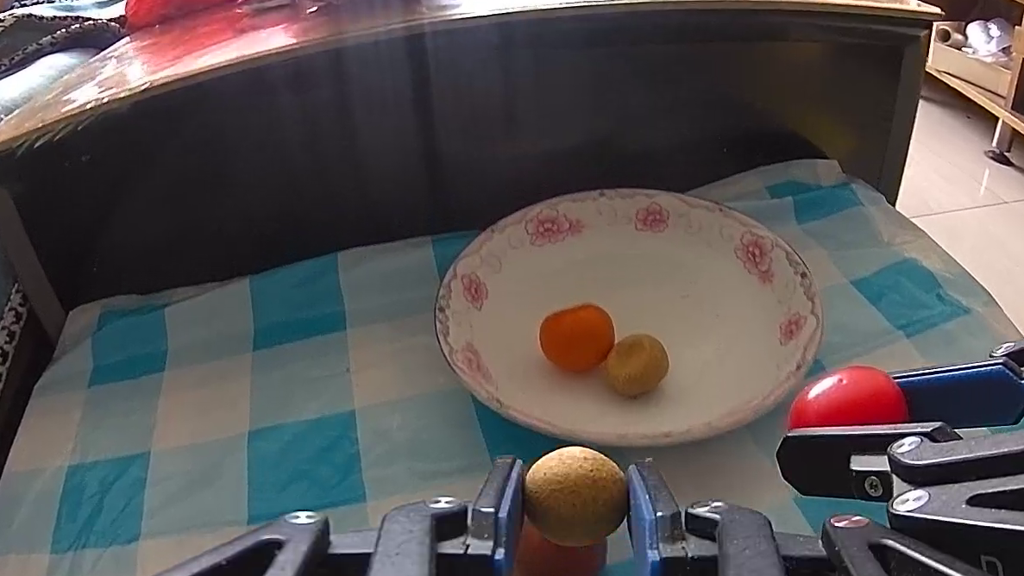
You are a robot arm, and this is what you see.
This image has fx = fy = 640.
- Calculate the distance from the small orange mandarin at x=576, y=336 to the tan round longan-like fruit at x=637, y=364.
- Approximately 30 mm.
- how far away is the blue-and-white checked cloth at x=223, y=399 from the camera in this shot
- The depth is 293 mm.
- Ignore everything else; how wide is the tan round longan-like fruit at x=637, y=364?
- Around 26 mm, I'd say.
